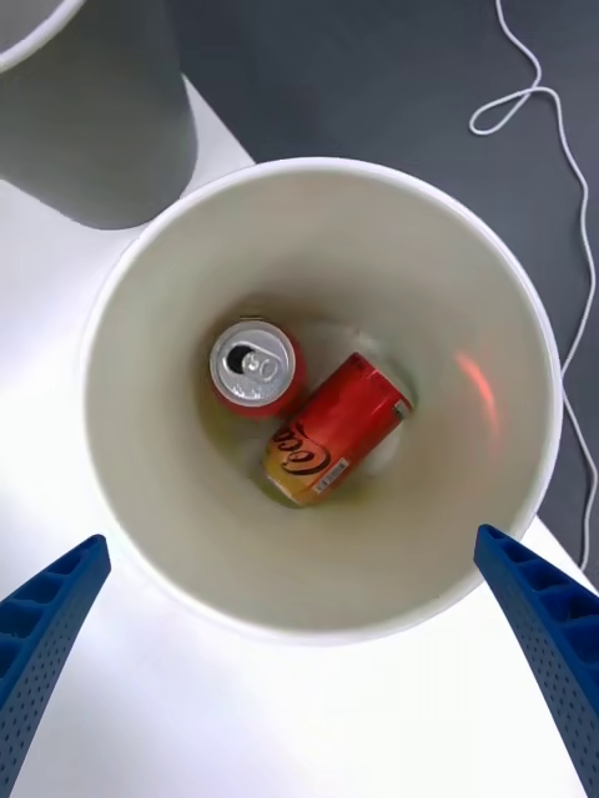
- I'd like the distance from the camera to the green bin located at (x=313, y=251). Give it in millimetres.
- The camera is 278 millimetres from the green bin located at (x=313, y=251).
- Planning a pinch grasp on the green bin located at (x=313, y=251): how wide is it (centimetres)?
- About 20.3 centimetres, judging by the image.
